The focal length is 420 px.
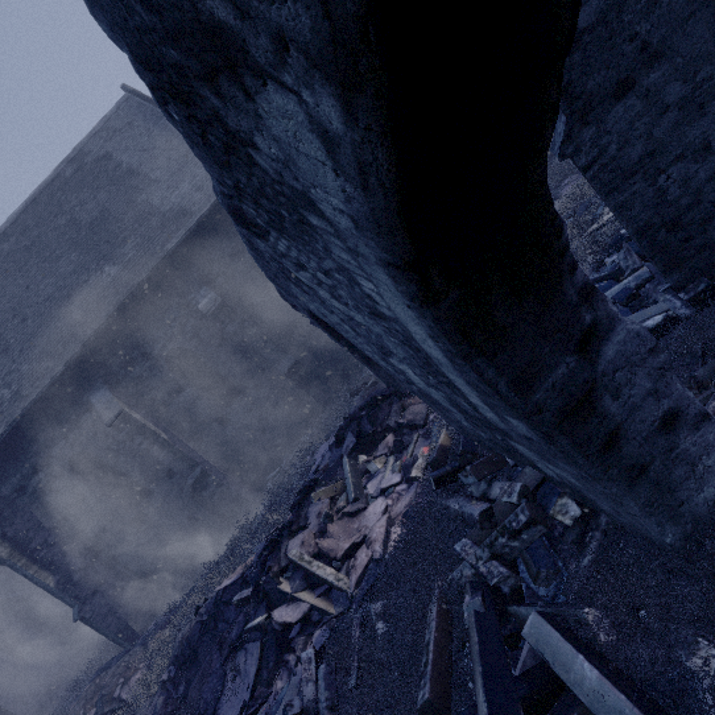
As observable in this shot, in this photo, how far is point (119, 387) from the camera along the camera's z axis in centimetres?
1330

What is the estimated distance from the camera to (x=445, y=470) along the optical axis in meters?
5.18

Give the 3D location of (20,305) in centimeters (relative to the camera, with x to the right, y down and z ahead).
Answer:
(-1134, -173, 1432)

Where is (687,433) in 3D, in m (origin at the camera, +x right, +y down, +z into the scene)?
(2.00, 0.46, 2.53)

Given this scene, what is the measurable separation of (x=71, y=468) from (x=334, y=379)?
346 inches

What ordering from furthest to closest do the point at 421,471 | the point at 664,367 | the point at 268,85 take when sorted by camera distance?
the point at 421,471 > the point at 664,367 > the point at 268,85

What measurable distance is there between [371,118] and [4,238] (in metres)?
20.1

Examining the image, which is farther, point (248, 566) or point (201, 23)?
point (248, 566)

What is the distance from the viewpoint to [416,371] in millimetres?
3863

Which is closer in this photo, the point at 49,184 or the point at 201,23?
the point at 201,23

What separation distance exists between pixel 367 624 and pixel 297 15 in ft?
16.5

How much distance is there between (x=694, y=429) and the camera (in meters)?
2.53

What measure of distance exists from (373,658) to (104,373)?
12.5m

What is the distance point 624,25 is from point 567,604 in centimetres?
486

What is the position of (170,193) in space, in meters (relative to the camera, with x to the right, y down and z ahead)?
(-6.23, -5.45, 14.38)

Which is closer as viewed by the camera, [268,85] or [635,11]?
[268,85]

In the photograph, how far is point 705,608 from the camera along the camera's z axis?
2380mm

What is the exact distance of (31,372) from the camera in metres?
13.0

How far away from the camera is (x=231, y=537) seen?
11.6 m

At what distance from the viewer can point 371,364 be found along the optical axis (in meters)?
8.60

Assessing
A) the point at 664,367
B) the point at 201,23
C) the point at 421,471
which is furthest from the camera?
the point at 421,471

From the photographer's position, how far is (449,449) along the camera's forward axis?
229 inches

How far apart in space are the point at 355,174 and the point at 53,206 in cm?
1894
